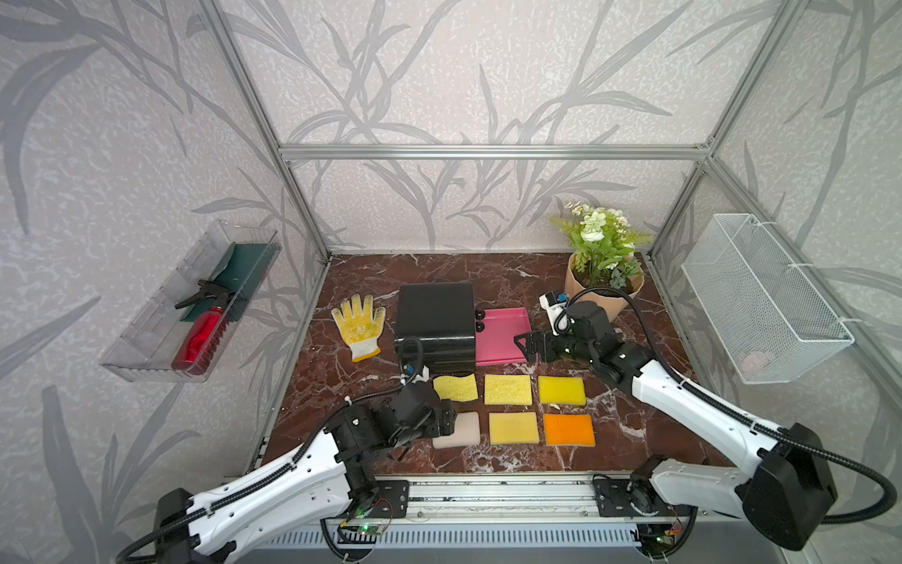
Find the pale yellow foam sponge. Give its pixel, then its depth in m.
(505, 427), 0.833 m
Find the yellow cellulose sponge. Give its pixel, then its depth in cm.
(499, 389), 90.1 cm
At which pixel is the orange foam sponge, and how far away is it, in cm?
(561, 429), 84.2 cm
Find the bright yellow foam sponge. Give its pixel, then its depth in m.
(570, 391), 0.901 m
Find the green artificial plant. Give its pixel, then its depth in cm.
(596, 236), 85.2 cm
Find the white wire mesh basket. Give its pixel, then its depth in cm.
(773, 318), 63.7 cm
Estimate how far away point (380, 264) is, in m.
1.20
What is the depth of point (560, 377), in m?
0.92
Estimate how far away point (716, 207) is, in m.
0.98
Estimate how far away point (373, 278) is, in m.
1.16
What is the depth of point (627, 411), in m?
0.88
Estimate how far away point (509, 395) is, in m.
0.89
